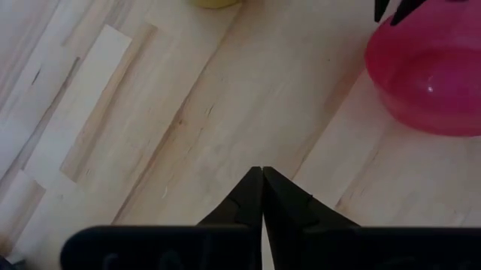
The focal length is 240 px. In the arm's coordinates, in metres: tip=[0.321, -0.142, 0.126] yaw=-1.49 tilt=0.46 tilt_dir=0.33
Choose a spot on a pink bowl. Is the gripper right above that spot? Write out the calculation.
Pink bowl: at (423, 52)
Going straight down, the gripper lands at: (270, 169)
Error right in the picture ≈ 0.141 m
Error up in the picture ≈ 0.106 m
Picture right, in the arm's axes = (cos(yaw), sin(yaw)) = (cos(-1.49), sin(-1.49)) = (0.081, -0.997)
Picture up, in the arm's axes = (-sin(yaw), cos(yaw)) = (0.997, 0.081)
Move = error right × picture right + error up × picture up = 0.141 × (0.081, -0.997) + 0.106 × (0.997, 0.081) = (0.117, -0.132) m
Target = tip + move = (0.321, -0.142) + (0.117, -0.132) = (0.438, -0.274) m
Distance to move = √(0.117² + (-0.132)²) = 0.176 m
Lined up (within 0.02 m)? 0.176 ≥ 0.02, so no
